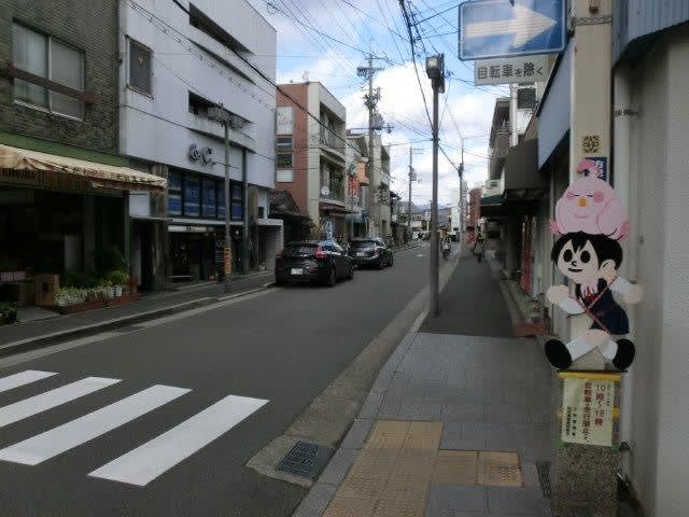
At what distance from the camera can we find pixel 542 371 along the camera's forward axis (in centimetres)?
804

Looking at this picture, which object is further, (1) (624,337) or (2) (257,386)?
(2) (257,386)

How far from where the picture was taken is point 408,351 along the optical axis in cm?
920

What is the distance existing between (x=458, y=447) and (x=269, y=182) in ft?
71.1

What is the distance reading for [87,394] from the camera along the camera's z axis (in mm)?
6926

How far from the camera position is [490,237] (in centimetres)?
4019

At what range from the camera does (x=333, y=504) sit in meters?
4.35

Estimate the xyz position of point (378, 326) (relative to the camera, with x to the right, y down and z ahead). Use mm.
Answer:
(671, 1353, 12039)

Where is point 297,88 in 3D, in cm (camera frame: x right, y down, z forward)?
(-288, -1043, 3744)

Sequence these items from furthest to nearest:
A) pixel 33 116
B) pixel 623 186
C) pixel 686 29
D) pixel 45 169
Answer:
1. pixel 33 116
2. pixel 45 169
3. pixel 623 186
4. pixel 686 29

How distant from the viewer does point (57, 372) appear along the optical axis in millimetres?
8031

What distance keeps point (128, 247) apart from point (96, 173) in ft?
12.7

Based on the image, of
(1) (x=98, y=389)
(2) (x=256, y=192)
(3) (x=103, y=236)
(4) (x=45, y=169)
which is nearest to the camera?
(1) (x=98, y=389)

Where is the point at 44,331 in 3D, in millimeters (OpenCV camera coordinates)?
(-5163, 1251, 10477)

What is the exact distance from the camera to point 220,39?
22406 mm

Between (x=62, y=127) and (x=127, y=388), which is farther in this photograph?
(x=62, y=127)

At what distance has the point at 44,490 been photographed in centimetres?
438

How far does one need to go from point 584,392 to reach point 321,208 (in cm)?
3501

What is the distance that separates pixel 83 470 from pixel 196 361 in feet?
13.0

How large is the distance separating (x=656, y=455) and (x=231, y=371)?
561 cm

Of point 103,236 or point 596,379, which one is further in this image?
point 103,236

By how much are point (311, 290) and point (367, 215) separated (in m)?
33.9

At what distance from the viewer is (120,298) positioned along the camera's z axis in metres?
14.2
